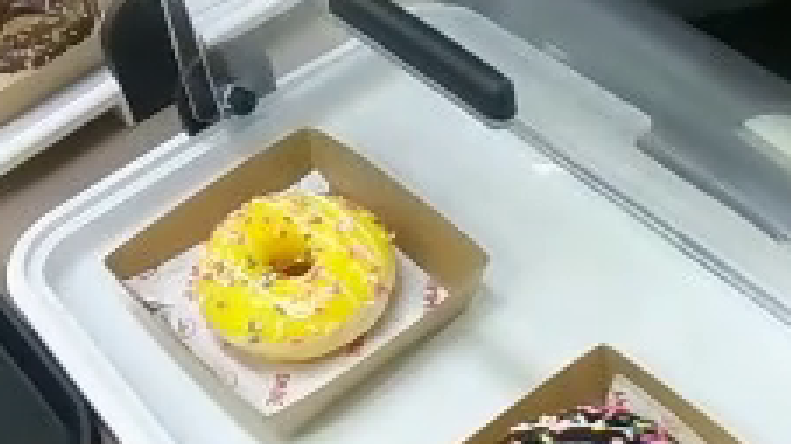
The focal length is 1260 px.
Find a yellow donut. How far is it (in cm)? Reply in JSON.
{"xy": [299, 270], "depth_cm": 59.1}
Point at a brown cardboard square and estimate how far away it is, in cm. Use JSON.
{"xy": [425, 232], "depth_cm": 59.1}
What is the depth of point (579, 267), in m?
0.601
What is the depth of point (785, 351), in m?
0.554
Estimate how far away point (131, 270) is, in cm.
60.7
